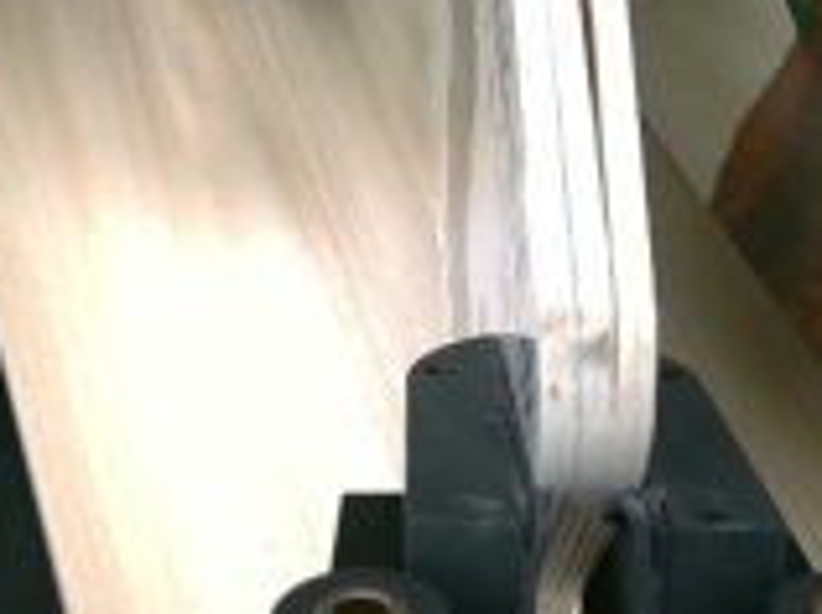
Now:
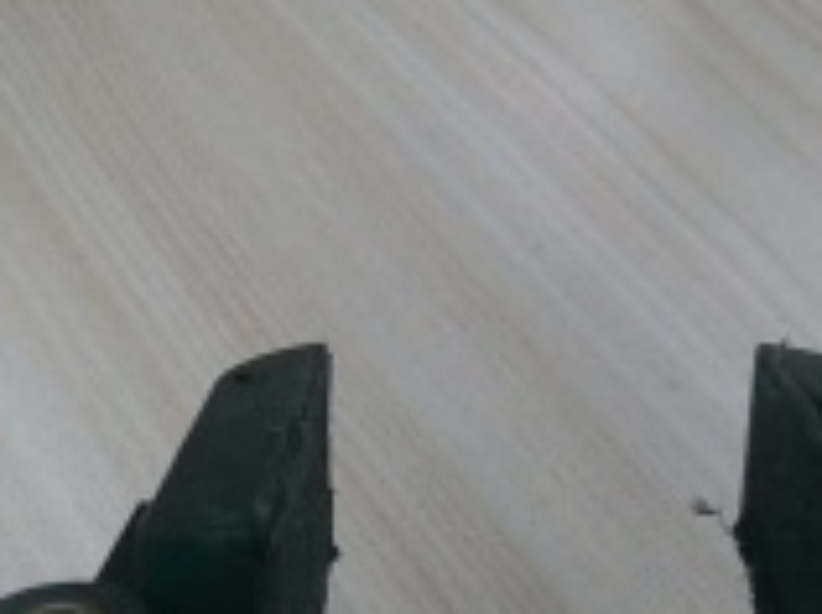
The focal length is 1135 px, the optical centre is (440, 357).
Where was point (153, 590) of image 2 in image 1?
on the gripper
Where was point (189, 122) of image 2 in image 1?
out of view
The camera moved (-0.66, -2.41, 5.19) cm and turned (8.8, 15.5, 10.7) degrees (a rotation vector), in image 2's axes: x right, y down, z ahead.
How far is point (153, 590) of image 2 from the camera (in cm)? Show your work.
In image 1: it moves with the camera, so can't triangulate
Depth ≈ 7.4 cm
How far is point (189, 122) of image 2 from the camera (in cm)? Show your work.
In image 1: out of view, so can't triangulate
Depth ≈ 21.2 cm
